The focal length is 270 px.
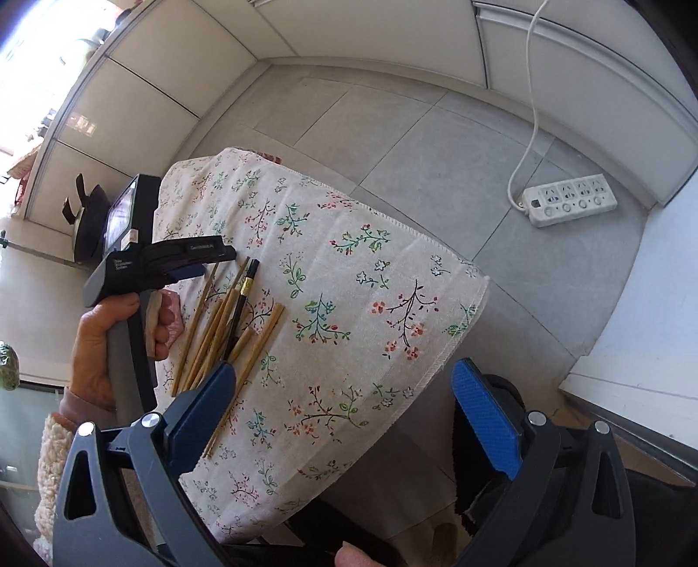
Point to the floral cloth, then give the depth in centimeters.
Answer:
(349, 305), 22.2 centimeters

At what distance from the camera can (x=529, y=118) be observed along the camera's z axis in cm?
38.9

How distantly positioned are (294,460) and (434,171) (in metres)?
0.545

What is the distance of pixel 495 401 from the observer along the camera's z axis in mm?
76

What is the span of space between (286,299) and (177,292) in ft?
0.732

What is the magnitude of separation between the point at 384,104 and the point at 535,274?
0.563 metres

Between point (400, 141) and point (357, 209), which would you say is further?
point (400, 141)

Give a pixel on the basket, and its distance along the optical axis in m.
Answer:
[176,331], 0.319 m

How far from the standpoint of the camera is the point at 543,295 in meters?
0.363

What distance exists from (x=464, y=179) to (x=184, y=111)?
1.202 m

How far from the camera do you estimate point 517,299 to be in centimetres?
38.4

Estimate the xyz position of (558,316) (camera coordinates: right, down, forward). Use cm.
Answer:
(35.8, 4.7, 34.3)

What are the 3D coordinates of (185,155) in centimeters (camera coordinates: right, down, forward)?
(-77.9, -65.2, 103.1)

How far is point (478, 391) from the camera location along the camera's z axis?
85mm

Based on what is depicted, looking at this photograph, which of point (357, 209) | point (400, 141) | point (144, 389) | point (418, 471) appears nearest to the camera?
point (144, 389)

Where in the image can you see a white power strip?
(571, 200)

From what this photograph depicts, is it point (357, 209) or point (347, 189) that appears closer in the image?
point (357, 209)

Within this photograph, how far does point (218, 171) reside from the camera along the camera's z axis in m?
0.378

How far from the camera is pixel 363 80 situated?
2.136ft

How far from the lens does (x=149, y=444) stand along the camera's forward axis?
2.07 inches
